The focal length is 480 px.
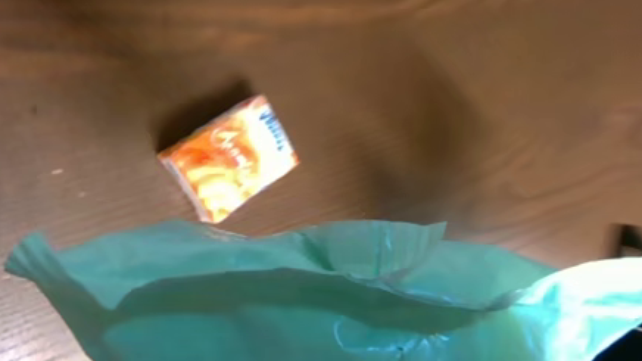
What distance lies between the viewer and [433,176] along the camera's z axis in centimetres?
47.0

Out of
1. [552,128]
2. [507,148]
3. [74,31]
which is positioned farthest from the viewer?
[552,128]

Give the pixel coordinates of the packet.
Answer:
(334,327)

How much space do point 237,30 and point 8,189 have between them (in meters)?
0.177

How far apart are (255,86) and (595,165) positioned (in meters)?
0.544

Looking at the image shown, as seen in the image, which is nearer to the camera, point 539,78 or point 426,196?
point 426,196

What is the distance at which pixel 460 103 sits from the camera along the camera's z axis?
0.489 metres

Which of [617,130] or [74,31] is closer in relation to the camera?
[74,31]

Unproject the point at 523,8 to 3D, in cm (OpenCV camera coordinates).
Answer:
(23.3, -19.9, 54.7)

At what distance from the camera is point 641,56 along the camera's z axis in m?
0.705

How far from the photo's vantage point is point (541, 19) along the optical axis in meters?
0.571

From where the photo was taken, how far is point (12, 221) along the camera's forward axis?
0.870ft

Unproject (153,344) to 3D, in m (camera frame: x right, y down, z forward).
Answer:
(-0.025, 0.024, 0.071)

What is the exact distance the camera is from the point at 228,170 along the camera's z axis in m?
0.307

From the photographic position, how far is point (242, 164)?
0.312m

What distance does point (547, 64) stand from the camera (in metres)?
0.582

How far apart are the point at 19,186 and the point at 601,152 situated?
708 mm

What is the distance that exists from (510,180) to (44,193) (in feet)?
1.526
